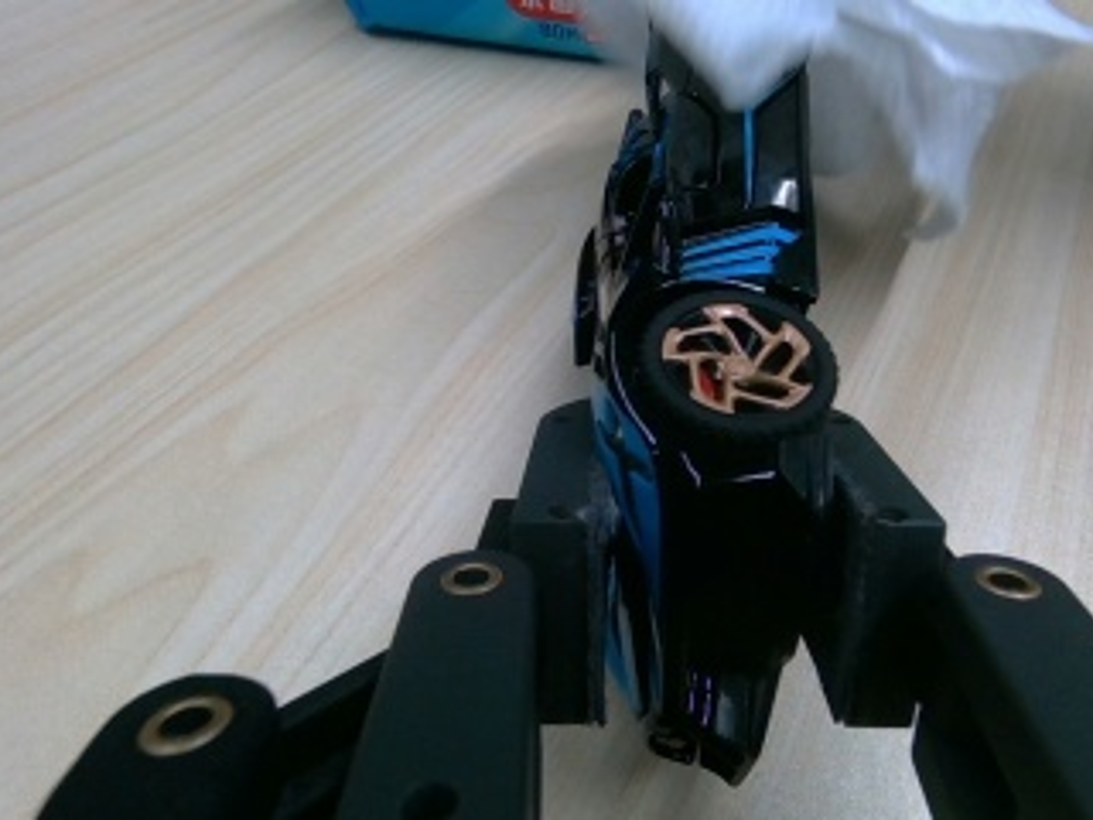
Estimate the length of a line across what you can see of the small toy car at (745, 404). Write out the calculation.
Physical size: about 2.6 cm
Endpoints: (596, 420), (830, 395)
Apparent size = sqrt((830 - 596)^2 + (420 - 395)^2) = 235 px
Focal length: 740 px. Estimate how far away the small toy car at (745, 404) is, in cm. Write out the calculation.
Distance from the camera = focal length * physical size / apparent size = 740 * 2.6 / 235 = 8.2 cm
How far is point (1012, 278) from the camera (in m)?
0.191
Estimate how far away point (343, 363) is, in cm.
16.6
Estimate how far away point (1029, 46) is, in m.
0.118
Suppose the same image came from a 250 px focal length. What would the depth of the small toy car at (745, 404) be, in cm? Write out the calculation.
Distance from the camera = focal length * physical size / apparent size = 250 * 2.6 / 235 = 2.8 cm
